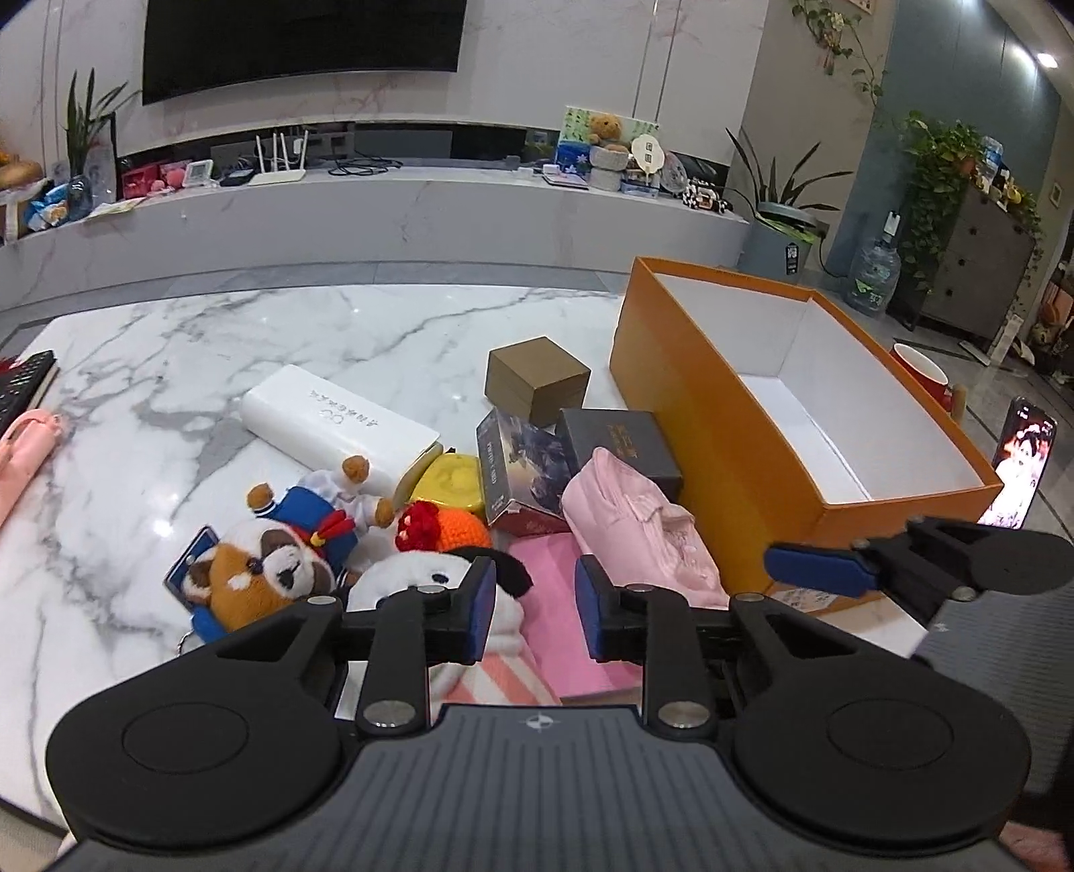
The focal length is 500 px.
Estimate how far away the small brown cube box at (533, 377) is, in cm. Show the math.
Real size ≈ 8.0 cm
Edges: (488, 357), (582, 400)
Size in pixels = sqrt((582 - 488)^2 + (400 - 357)^2) = 103 px
Distance from the camera = focal length * real size / size in pixels = 500 * 8.0 / 103 = 38.8 cm
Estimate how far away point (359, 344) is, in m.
0.443
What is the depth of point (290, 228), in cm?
140.2
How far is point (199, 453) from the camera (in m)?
0.308
